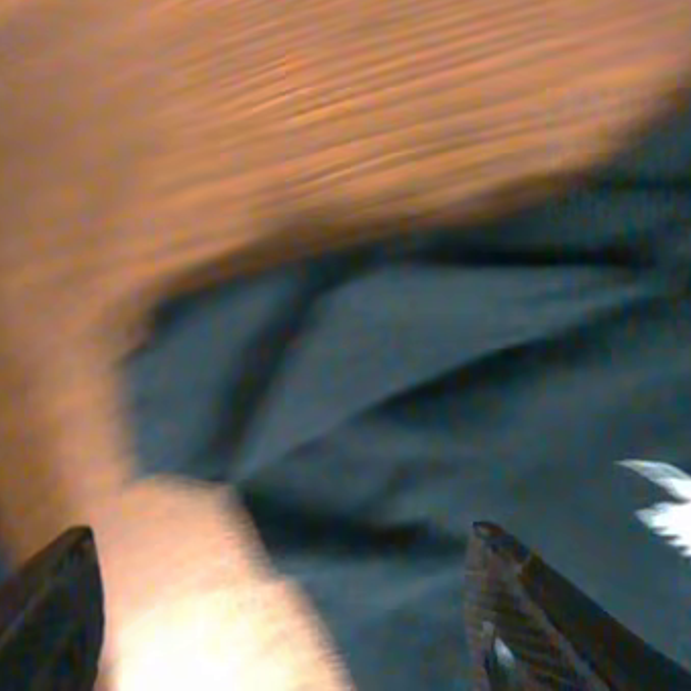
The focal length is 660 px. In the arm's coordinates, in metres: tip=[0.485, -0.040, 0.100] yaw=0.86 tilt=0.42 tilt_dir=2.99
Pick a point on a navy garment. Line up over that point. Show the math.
Navy garment: at (418, 386)
Spot straight below the gripper: (366, 403)
Gap right in the image ≈ 0.015 m
Gap up in the image ≈ 0.006 m
Image right, in the arm's axes = (cos(yaw), sin(yaw)) = (cos(0.86), sin(0.86)) = (0.652, 0.758)
Image up, in the arm's axes = (-sin(yaw), cos(yaw)) = (-0.758, 0.652)
Move = gap right * image right + gap up * image up = 0.015 * (0.652, 0.758) + 0.006 * (-0.758, 0.652) = (0.005, 0.015) m
Target = tip + move = (0.485, -0.040) + (0.005, 0.015) = (0.490, -0.025) m
Distance to move = sqrt(0.005^2 + 0.015^2) = 0.016 m
Lined up to begin with (within 0.02 m)? 0.016 < 0.02, so yes
